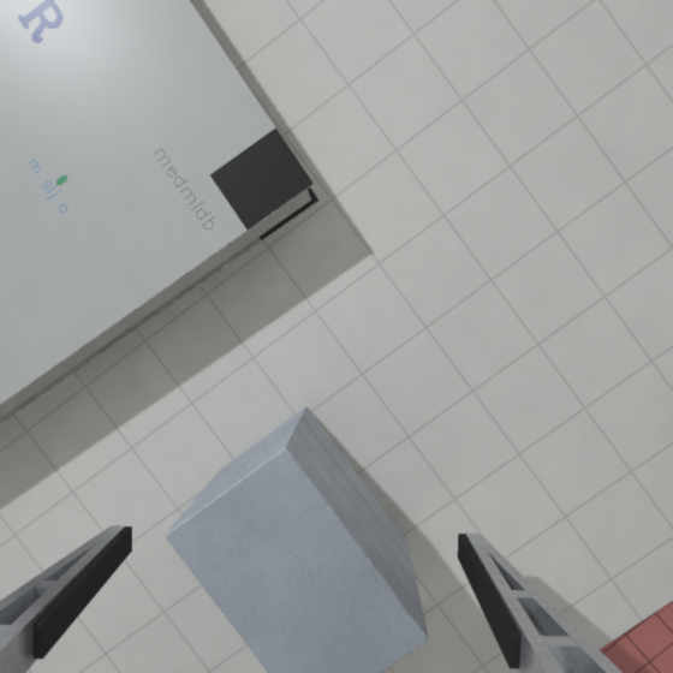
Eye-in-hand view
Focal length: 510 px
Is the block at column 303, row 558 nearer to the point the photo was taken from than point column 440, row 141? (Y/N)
Y
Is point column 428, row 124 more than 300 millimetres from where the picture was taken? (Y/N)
N
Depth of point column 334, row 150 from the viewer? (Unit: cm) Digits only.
16.2
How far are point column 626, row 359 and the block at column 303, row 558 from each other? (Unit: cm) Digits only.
11.8
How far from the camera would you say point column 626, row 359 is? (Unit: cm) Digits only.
16.2
